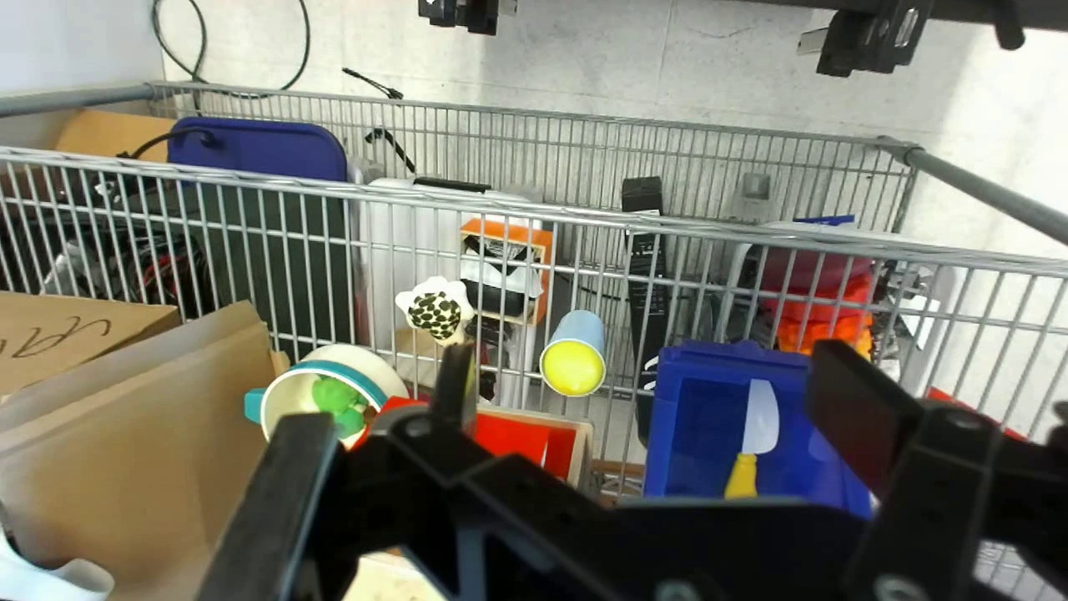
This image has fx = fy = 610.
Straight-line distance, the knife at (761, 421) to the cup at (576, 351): 17.2 centimetres.
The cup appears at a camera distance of 43.9 centimetres.
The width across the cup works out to 4.5 centimetres.
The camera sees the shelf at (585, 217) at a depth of 48.4 centimetres.
